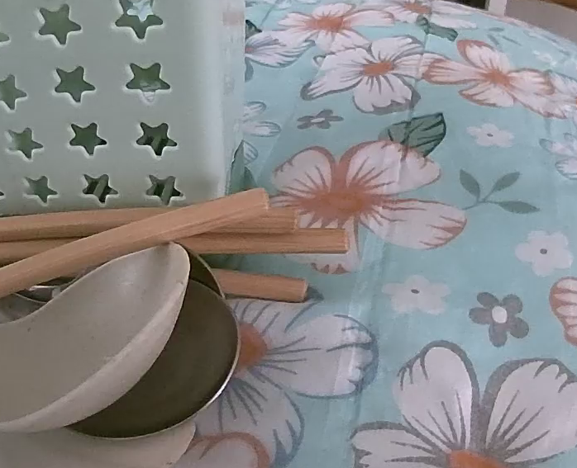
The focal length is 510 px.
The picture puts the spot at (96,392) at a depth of 8.6 cm.
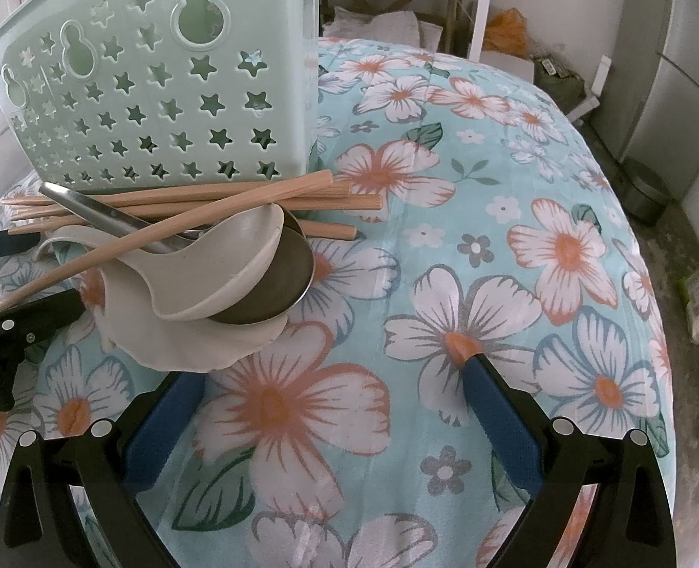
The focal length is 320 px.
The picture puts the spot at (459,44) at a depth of 116.9 cm.
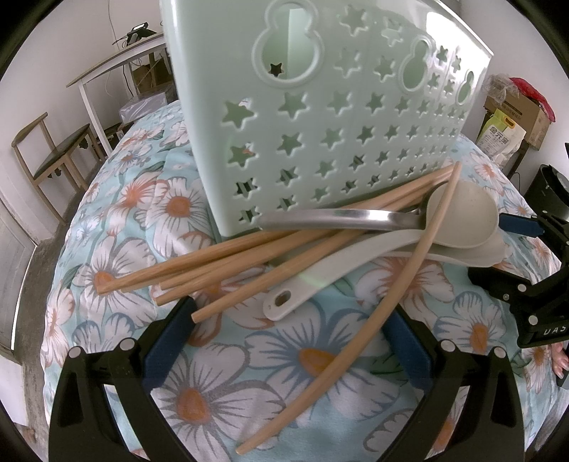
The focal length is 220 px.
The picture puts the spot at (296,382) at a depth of 8.0 cm.
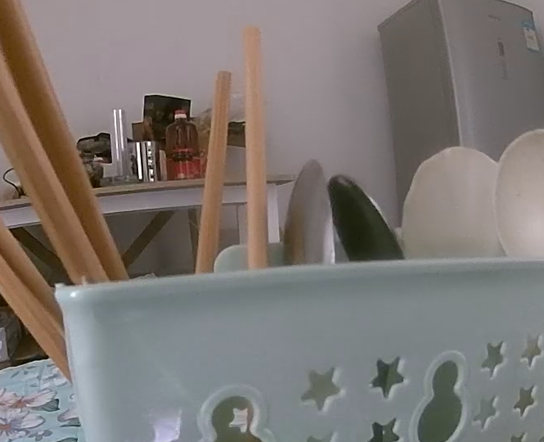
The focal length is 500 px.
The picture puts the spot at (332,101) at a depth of 243.5 cm.
